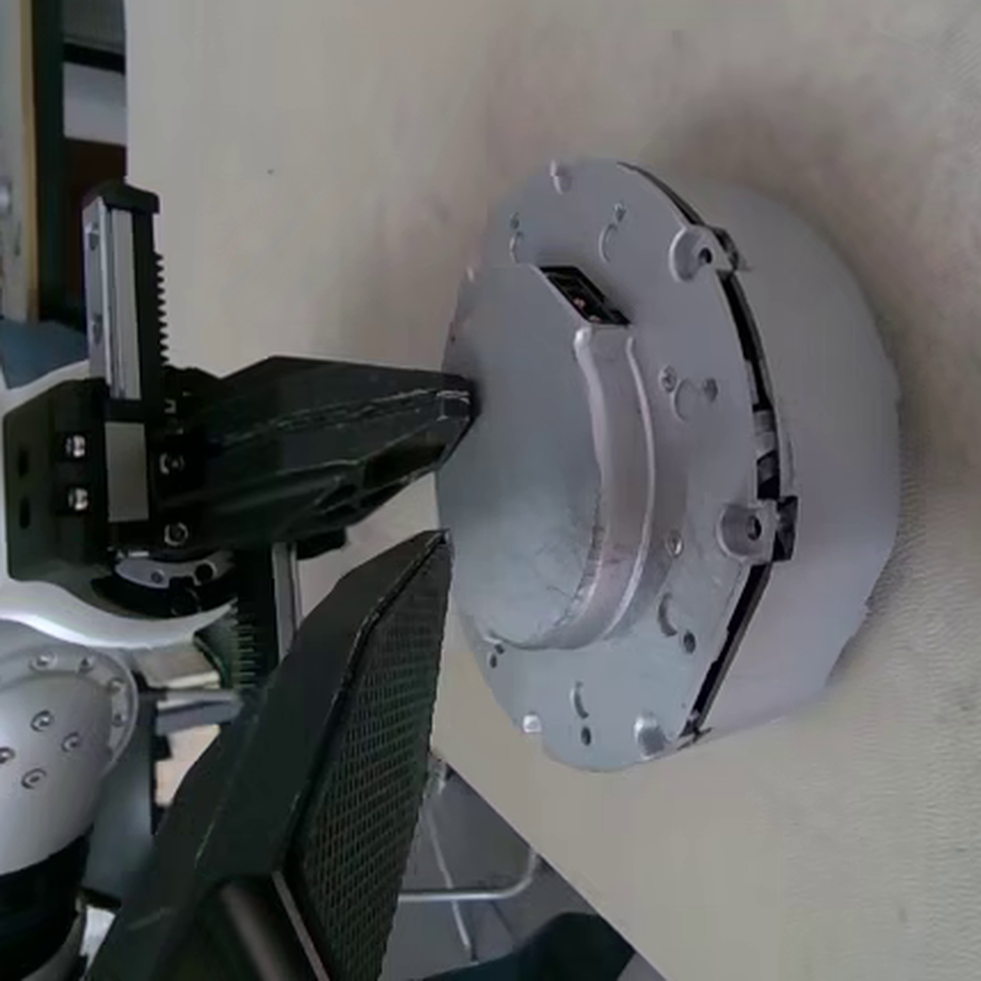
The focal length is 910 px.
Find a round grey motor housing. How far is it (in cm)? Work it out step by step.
Location: (831, 456)
Opposite edges: (667, 184), (667, 755)
Size in pixels = 755 - 184 = 571 px
True size: about 7.4 cm
Depth = focal length * true size / size in pixels = 910 * 7.4 / 571 = 11.8 cm
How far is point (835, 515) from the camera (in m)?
0.112
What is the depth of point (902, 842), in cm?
13.5
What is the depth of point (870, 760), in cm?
13.9
